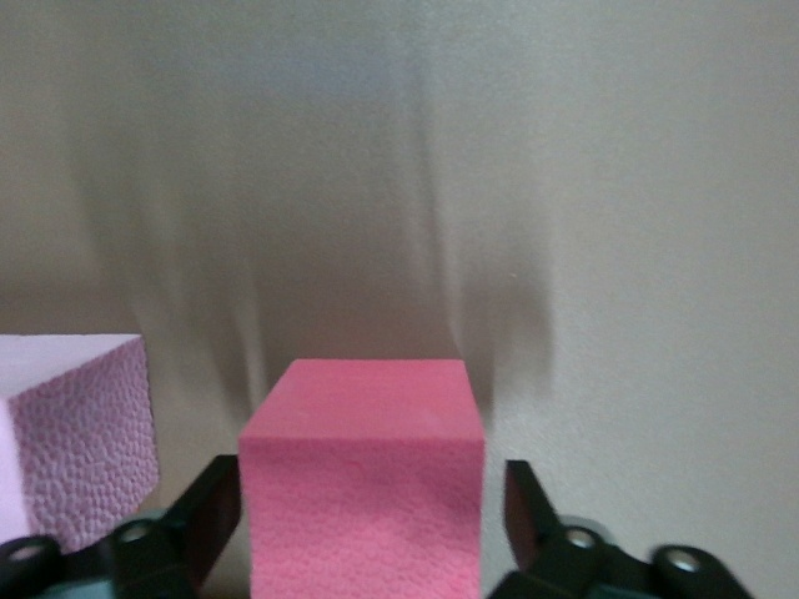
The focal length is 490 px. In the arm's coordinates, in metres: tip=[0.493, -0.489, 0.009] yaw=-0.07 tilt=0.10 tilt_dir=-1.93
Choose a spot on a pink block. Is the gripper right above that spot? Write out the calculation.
Pink block: at (363, 479)
Where the gripper would land: (373, 487)
Gap right in the image ≈ 0.003 m
Gap up in the image ≈ 0.028 m
Image right, in the arm's axes = (cos(yaw), sin(yaw)) = (cos(-0.07), sin(-0.07)) = (0.998, -0.070)
Image up, in the arm's axes = (-sin(yaw), cos(yaw)) = (0.070, 0.998)
Move = gap right × image right + gap up × image up = 0.003 × (0.998, -0.070) + 0.028 × (0.070, 0.998) = (0.005, 0.028) m
New position = tip + move = (0.493, -0.489) + (0.005, 0.028) = (0.498, -0.461) m
Distance to move = √(0.005² + 0.028²) = 0.028 m
Lined up (within 0.02 m)? 0.028 ≥ 0.02, so no
